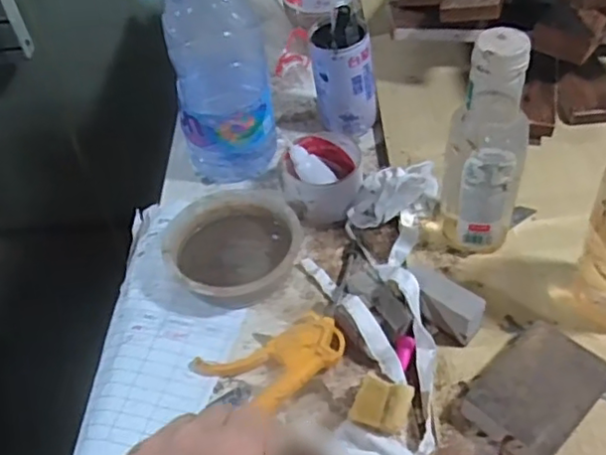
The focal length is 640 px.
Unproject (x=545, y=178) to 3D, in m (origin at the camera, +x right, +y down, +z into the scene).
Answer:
(0.263, -0.053, 0.696)

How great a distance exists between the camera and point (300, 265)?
61.9 cm

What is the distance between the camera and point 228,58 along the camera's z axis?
617 millimetres

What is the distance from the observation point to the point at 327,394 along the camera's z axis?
0.526 metres

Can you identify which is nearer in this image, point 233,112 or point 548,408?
point 548,408

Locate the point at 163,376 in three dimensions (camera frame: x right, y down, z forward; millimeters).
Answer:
(-119, 127, 549)

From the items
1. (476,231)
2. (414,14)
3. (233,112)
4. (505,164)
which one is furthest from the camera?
(414,14)

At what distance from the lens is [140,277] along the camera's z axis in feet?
2.065

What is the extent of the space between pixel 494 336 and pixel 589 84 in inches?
14.10

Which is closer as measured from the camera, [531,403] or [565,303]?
[531,403]

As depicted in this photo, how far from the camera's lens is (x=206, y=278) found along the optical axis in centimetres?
62.7

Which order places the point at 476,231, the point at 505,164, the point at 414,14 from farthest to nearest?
the point at 414,14
the point at 476,231
the point at 505,164

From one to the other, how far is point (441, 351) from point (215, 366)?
0.191 m

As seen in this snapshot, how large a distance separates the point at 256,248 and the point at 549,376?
0.953 feet

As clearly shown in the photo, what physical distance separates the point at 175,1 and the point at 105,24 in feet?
2.993

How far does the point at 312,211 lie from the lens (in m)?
0.644

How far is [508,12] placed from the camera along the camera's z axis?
0.823 meters

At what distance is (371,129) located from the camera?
743 millimetres

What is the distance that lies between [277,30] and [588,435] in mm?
581

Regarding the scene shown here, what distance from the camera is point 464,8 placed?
67.5 centimetres

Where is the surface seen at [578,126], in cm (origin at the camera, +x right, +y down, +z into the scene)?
(30.2, -11.1, 70.5)

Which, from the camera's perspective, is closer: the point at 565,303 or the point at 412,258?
the point at 565,303

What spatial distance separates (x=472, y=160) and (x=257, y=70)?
0.244 m
